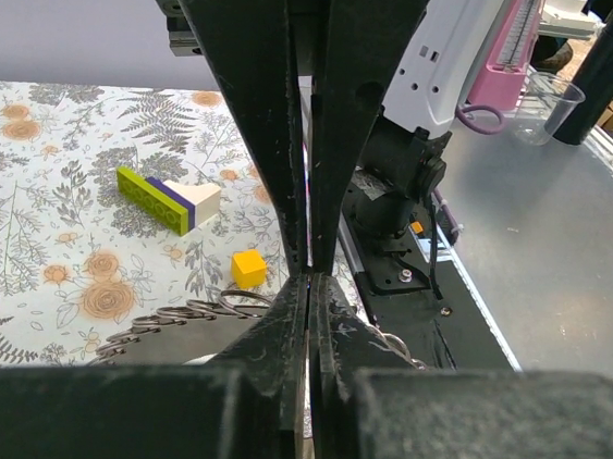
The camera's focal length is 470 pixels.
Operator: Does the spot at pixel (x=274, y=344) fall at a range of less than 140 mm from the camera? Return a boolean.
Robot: true
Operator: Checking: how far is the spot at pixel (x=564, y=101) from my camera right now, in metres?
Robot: 0.729
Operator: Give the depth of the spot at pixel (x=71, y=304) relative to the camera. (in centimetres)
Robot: 40.9
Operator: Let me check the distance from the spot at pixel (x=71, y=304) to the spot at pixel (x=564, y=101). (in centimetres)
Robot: 74.3
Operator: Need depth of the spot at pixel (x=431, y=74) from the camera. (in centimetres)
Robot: 39.2
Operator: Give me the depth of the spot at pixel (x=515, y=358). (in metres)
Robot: 0.447
